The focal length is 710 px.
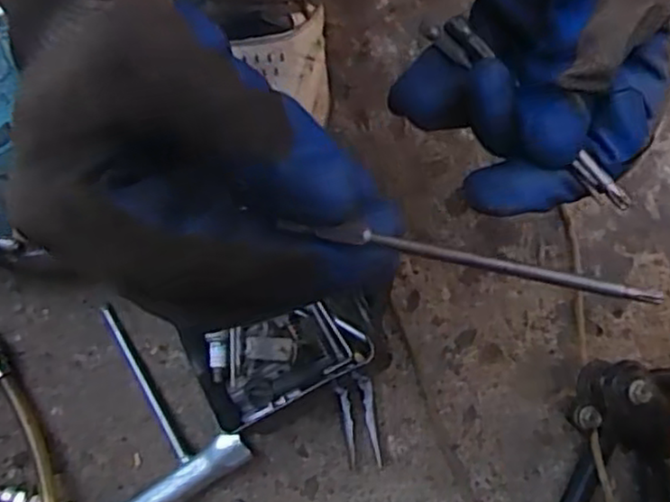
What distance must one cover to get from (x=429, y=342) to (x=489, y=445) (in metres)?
0.07

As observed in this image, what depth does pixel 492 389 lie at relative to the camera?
0.43 meters

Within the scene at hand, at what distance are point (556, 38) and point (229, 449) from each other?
28.1cm

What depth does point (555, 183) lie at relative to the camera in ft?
0.82

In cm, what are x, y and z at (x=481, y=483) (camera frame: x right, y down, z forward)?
(8.7, 13.8, 41.0)

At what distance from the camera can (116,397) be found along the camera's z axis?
44.8cm

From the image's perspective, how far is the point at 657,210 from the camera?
1.513 ft

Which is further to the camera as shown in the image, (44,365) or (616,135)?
(44,365)

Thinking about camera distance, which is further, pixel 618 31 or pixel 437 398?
pixel 437 398

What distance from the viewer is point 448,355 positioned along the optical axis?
0.44 m

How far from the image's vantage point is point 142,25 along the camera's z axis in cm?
19.4

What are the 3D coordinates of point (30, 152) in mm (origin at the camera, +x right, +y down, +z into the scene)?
(-83, -27, 200)

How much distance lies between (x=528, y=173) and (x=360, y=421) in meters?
0.22

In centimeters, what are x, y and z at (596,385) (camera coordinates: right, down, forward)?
(14.4, 7.4, 37.9)

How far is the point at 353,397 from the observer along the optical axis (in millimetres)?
420

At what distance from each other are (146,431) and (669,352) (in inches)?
12.91

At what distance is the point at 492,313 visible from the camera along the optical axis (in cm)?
44.7

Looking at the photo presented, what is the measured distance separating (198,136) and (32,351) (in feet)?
1.09

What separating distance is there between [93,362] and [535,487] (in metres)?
0.29

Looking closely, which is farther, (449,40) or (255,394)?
(255,394)

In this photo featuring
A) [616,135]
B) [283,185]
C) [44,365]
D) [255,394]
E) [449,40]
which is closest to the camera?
[283,185]

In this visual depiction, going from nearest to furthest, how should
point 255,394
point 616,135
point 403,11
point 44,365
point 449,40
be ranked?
1. point 616,135
2. point 449,40
3. point 255,394
4. point 44,365
5. point 403,11

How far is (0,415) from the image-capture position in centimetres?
45.6
